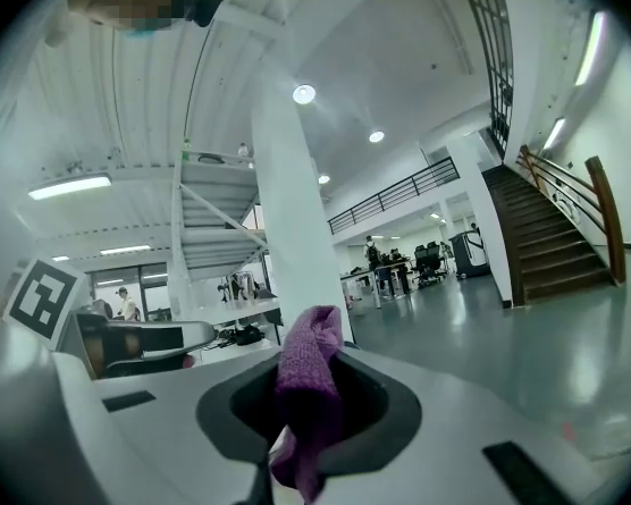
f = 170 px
Measure how far the surface at <205, 245> and the purple cloth located at <304, 364> are from each other. [inches] A rough figure will do. -> 43 inches.
Judging from the image, how far is the surface at <288, 210> from the surface at <420, 134>, in inches? A rough figure will do. -> 253 inches.
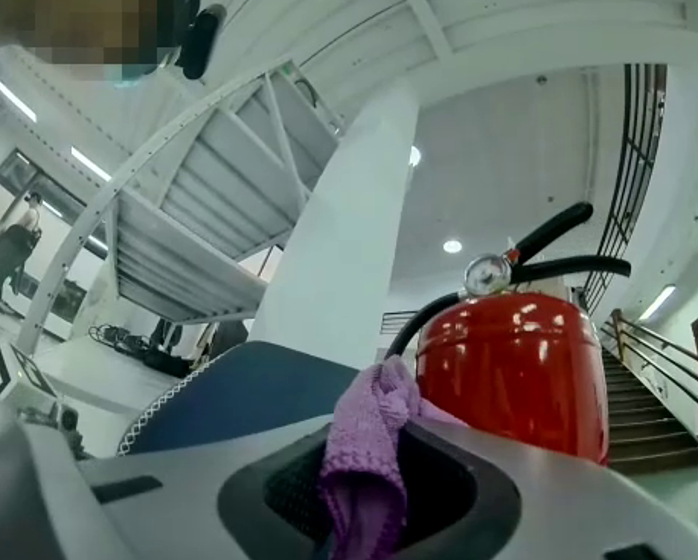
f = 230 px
Measure how far the surface at <206, 345> and the extinguisher located at <520, 363> are from each other. [inches] A rough figure will do. -> 203 inches.
Judging from the image, how far is the surface at <537, 331> from the cloth located at <358, 495>, in inches? A rough figure will do. -> 4 inches.
